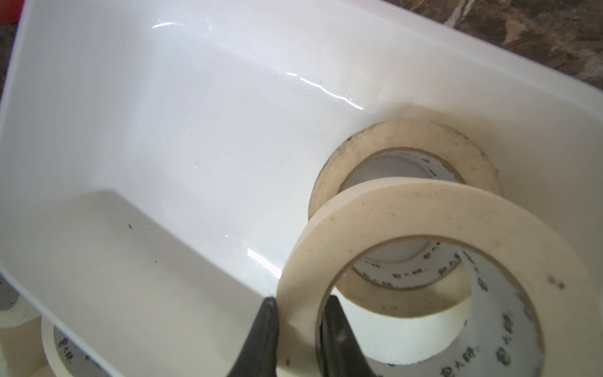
farther object (point (341, 257) | point (252, 160))	point (252, 160)
camera depth of point (536, 56) (cm)	14.2
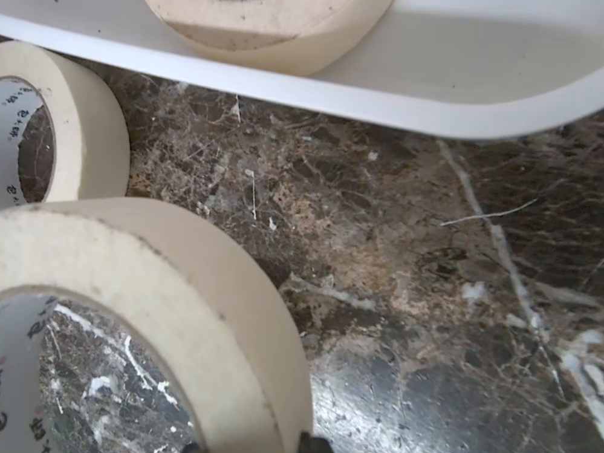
farther object (point (173, 149) | point (474, 198))	point (173, 149)
camera depth of point (100, 323) (cm)	23.7
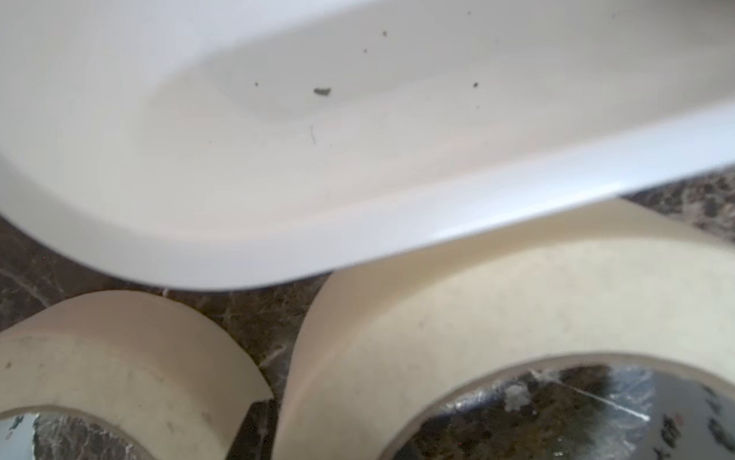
camera depth of point (408, 365) (cm)	6.5
